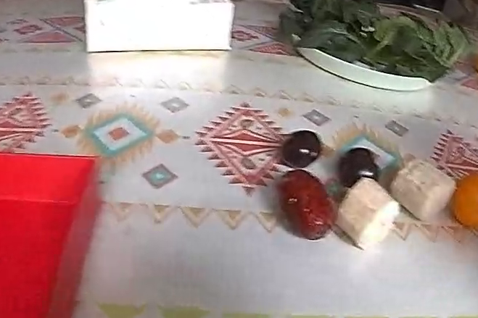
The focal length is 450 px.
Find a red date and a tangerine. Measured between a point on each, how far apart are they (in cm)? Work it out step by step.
Red date: pixel (307, 205), depth ~ 23.9 cm
Tangerine: pixel (476, 205), depth ~ 26.2 cm
Gap across the image ~ 11.4 cm
Depth gap = 26.2 - 23.9 = 2.3 cm
Total distance = sqrt(gap across the image**2 + depth gap**2) = sqrt(11.4**2 + 2.3**2) = 11.6 cm
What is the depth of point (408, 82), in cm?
40.0
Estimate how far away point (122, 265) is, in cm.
22.4
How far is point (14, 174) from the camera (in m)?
0.228
